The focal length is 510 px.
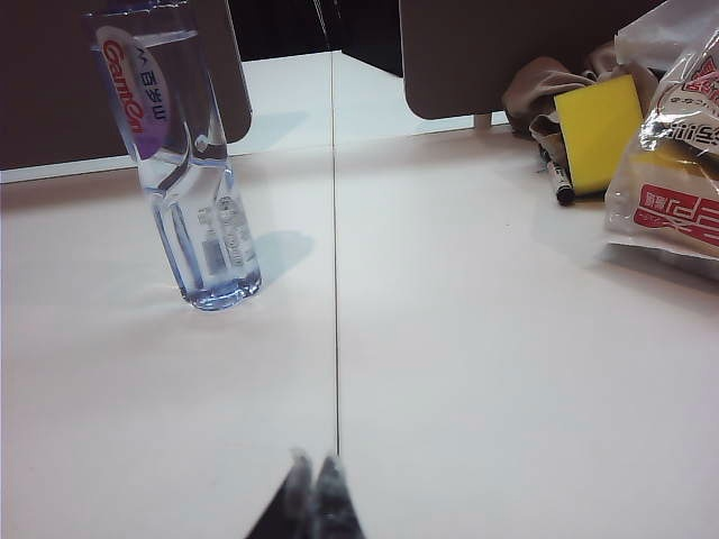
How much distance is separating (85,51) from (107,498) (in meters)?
0.527

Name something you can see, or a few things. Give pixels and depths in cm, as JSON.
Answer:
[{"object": "bottle", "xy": [185, 157], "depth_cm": 32.2}, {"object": "pen", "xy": [558, 181], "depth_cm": 48.3}, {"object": "snack bag", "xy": [674, 168], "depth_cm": 34.4}, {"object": "yellow sponge", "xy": [595, 128], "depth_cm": 46.2}]

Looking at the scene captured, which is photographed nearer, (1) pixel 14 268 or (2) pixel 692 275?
(2) pixel 692 275

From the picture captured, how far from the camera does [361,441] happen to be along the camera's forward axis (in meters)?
0.268

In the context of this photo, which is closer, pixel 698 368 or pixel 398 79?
pixel 698 368

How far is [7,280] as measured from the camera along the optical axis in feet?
1.491

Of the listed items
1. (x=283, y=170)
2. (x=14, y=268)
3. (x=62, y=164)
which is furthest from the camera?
(x=62, y=164)

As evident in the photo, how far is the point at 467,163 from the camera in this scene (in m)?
0.579

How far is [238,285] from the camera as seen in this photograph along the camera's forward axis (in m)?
0.383

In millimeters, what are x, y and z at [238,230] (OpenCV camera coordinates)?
(-92, -27, 368)

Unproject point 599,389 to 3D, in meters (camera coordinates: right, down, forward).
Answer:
(0.128, 0.067, 0.283)

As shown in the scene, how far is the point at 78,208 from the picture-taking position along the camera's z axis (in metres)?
0.579

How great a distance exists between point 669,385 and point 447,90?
1.499 feet

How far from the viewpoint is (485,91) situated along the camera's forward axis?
2.082 feet

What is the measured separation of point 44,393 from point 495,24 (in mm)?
565

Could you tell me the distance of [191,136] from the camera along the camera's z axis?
318 mm

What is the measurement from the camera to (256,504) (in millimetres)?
244

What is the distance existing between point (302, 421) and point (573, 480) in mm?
140
